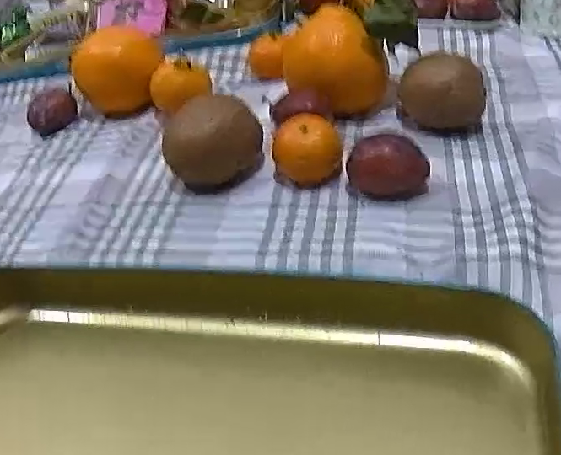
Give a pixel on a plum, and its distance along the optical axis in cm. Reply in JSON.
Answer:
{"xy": [387, 166], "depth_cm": 32.7}

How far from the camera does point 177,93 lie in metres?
0.432

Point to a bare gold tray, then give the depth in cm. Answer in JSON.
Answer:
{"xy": [265, 282], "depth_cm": 29.1}

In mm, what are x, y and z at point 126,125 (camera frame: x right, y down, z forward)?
(-112, -77, 452)

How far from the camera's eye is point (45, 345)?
1.011 feet

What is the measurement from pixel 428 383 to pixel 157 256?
15.0 centimetres

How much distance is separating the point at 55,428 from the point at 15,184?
0.208 meters

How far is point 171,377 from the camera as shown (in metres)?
0.284

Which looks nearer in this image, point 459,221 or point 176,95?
point 459,221

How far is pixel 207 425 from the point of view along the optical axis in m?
0.260

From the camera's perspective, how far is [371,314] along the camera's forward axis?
286mm

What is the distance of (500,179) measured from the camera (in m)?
0.339

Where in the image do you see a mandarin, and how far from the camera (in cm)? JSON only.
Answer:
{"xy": [307, 147], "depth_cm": 34.3}

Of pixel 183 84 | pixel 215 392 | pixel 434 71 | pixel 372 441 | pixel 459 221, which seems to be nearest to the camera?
pixel 372 441

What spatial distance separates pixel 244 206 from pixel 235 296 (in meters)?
0.069

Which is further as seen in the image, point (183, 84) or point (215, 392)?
point (183, 84)

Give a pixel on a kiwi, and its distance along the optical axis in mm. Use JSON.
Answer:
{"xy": [212, 141], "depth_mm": 352}

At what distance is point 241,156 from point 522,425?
0.209m

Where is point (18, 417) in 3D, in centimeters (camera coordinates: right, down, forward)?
(-12.6, 8.6, 27.4)

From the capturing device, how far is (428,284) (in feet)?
0.896

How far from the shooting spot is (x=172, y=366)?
0.947ft
